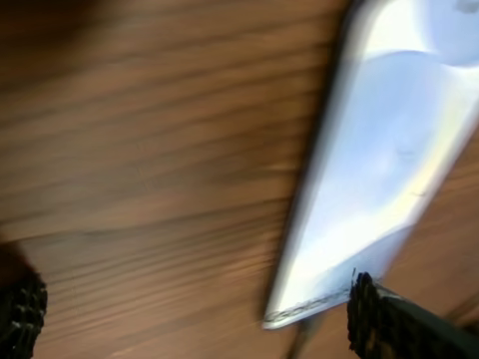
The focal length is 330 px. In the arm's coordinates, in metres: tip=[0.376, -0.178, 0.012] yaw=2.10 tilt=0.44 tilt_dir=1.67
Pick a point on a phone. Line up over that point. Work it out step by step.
Phone: at (426, 63)
Going straight down, the gripper lands at: (172, 242)
Gap right in the picture ≈ 0.083 m
Gap up in the picture ≈ 0.053 m
Picture right, in the arm's axes = (cos(yaw), sin(yaw)) = (cos(2.10), sin(2.10)) = (-0.505, 0.863)
Picture up, in the arm's axes = (-sin(yaw), cos(yaw)) = (-0.863, -0.505)
Move = gap right * picture right + gap up * picture up = 0.083 * (-0.505, 0.863) + 0.053 * (-0.863, -0.505) = (-0.088, 0.045) m
Goal = tip + move = (0.376, -0.178) + (-0.088, 0.045) = (0.288, -0.133) m
Length of the move = sqrt((-0.088)^2 + 0.045^2) = 0.099 m
Already lined up (within 0.02 m)? 0.099 >= 0.02, so no
